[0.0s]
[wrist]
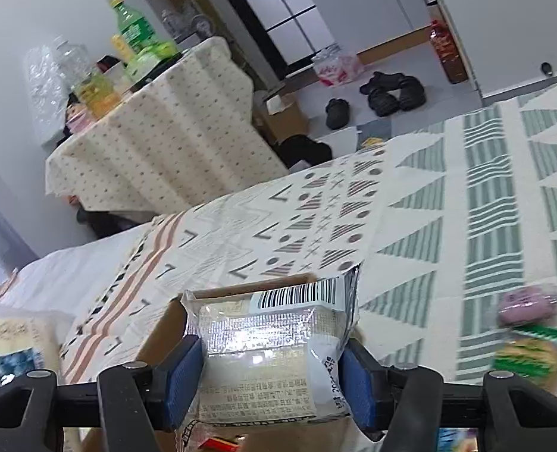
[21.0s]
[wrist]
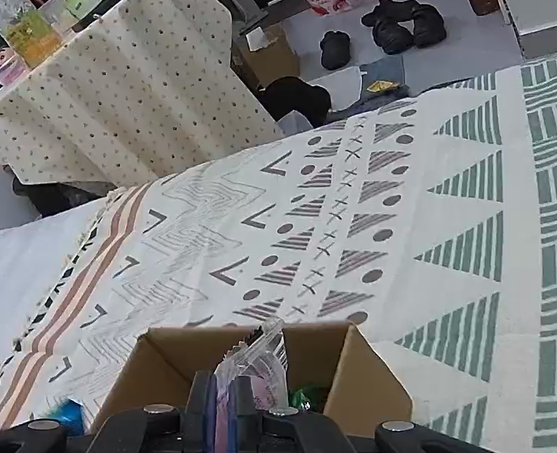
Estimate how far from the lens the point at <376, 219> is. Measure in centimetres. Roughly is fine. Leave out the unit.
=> 47
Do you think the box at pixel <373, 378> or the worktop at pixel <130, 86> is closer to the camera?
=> box
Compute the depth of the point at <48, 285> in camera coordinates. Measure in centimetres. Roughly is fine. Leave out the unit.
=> 74
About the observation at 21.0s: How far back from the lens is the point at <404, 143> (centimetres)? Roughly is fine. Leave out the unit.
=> 53
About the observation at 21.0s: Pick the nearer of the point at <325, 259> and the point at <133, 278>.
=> point at <325, 259>
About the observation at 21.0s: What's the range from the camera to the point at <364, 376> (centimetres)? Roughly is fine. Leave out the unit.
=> 24
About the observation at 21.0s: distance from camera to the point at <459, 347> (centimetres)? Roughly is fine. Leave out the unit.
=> 32
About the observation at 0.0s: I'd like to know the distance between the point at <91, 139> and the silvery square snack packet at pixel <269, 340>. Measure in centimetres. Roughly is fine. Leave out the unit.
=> 92
